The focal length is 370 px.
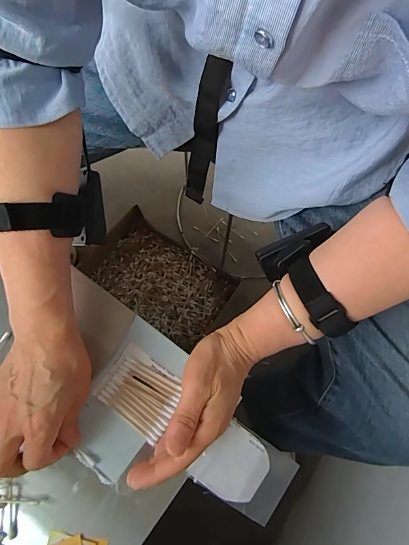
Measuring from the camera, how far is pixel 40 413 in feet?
0.960

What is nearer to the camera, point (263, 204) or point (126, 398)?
point (126, 398)

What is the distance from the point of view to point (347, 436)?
16.53 inches

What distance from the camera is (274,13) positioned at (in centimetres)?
18.2

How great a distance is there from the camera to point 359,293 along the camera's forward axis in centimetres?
27.7

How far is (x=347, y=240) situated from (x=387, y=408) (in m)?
0.199

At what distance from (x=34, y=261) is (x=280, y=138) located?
0.248 m

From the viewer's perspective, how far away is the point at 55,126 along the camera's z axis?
27.7 centimetres

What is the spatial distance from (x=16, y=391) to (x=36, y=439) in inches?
1.67

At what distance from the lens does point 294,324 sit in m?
0.301

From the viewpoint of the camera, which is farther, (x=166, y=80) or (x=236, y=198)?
(x=236, y=198)

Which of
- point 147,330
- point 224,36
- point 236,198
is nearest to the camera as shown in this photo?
point 224,36

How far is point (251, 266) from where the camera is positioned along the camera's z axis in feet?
2.962

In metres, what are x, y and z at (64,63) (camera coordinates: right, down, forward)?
(-0.101, -0.151, 0.264)

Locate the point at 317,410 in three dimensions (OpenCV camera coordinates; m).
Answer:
(0.140, 0.171, 0.454)

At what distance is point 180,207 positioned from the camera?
0.924 meters

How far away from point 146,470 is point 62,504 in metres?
0.101

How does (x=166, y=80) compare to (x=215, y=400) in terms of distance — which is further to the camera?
(x=166, y=80)

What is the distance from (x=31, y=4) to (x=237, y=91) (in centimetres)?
16.7

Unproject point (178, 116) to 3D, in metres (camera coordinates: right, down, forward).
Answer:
(-0.028, -0.169, 0.398)

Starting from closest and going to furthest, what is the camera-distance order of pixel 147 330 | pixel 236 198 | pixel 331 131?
pixel 331 131 → pixel 147 330 → pixel 236 198

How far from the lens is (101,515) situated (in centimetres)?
33.6

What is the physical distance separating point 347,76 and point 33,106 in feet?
0.704
